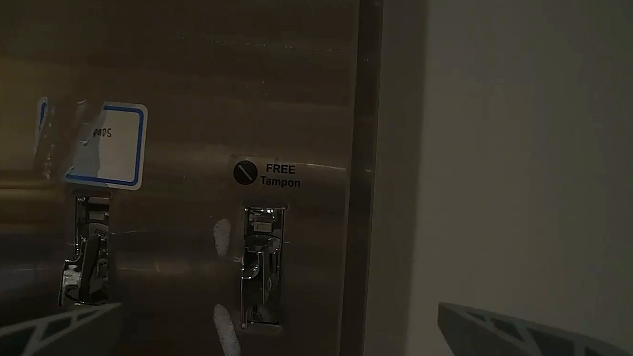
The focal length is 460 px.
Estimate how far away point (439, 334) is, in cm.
35.5
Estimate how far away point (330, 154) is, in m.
0.299
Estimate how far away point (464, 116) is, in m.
0.344
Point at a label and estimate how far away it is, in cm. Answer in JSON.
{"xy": [111, 147], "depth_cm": 31.5}
